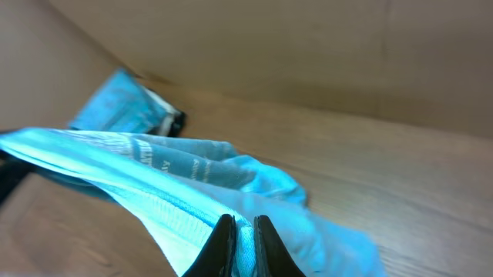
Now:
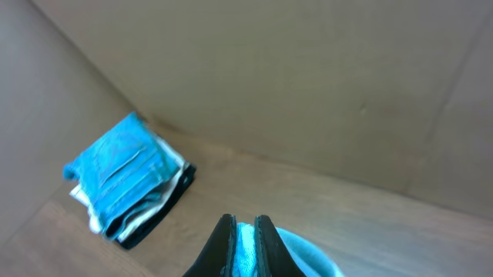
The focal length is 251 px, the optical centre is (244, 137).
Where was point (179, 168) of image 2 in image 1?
[168, 115]
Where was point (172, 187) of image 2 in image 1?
[163, 131]
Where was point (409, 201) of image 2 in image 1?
[379, 123]
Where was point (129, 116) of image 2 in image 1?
[119, 72]
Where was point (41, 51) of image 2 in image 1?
[23, 15]
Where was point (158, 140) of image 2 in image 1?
[148, 93]
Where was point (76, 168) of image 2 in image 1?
[79, 124]
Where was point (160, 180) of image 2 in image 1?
[150, 126]
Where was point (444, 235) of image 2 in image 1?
[407, 150]
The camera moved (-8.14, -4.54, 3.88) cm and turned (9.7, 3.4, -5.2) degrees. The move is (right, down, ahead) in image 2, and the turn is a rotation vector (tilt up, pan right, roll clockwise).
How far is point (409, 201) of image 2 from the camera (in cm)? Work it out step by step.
Same point in image 1: (379, 123)
Lens distortion: small
With the camera's turn undone = (379, 123) rotated by (-9.7, -3.4, 5.2) degrees = (360, 177)
Shift in x = 360 - 409 = -49 px
Pixels from centre = 360 - 244 = 116 px
Depth = (focal length · move right - pixels from centre · move ahead) / shift = (251 · (-8.14) - 116 · 3.88) / (-49) = (-2043.14 - 450.08) / (-49) = -2493.22 / (-49) = 50.9 cm
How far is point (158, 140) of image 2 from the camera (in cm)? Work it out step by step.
Same point in image 1: (148, 93)
Lens distortion: small
With the camera's turn undone = (148, 93) rotated by (-9.7, -3.4, 5.2) degrees = (135, 126)
Shift in x = 135 - 158 = -23 px
Pixels from centre = 135 - 244 = -109 px
Depth = (focal length · move right - pixels from centre · move ahead) / shift = (251 · (-8.14) - (-109) · 3.88) / (-23) = (-2043.14 - (-422.92)) / (-23) = -1620.22 / (-23) = 70.4 cm
